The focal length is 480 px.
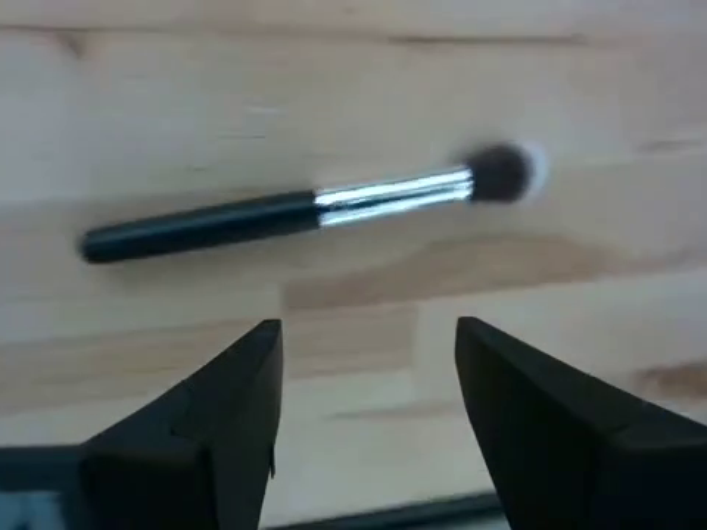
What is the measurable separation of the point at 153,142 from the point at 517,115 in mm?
111

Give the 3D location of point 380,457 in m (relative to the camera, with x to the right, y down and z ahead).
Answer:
(0.011, 0.080, 0.200)

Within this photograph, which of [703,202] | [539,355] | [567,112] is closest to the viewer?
[539,355]

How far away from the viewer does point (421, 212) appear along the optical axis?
0.521 ft

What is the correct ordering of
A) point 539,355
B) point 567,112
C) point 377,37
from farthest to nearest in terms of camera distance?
point 567,112 → point 377,37 → point 539,355

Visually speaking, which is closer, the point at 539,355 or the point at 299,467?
the point at 539,355

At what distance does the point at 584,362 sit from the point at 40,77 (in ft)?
0.705

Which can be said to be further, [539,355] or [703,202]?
[703,202]

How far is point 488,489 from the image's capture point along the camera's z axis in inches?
8.73

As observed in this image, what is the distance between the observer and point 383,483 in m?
0.207

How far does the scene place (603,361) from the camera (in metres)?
0.204

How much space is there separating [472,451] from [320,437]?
6.9 cm

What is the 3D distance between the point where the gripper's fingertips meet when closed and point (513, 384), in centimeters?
3.5

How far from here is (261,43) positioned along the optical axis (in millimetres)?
129

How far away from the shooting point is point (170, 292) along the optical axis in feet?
0.497

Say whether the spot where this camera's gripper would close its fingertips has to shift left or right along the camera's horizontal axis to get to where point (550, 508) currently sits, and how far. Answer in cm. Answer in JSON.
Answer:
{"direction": "right", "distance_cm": 2.4}

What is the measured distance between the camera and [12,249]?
0.445ft

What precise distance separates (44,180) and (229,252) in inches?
2.18

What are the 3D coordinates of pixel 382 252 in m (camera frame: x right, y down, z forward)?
(0.009, -0.004, 0.162)

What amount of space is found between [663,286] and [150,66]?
0.200 meters

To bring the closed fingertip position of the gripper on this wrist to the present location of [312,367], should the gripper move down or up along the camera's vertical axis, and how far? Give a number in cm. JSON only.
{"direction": "down", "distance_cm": 2.0}

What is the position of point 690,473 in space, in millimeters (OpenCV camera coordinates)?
(33, 21, 49)

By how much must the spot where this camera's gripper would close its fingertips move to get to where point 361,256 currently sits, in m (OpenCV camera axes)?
(-0.003, -0.020, 0.051)

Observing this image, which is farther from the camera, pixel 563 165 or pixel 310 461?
pixel 310 461

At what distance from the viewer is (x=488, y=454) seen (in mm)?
92

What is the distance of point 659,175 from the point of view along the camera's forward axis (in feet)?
0.567

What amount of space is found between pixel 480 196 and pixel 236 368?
0.111 m
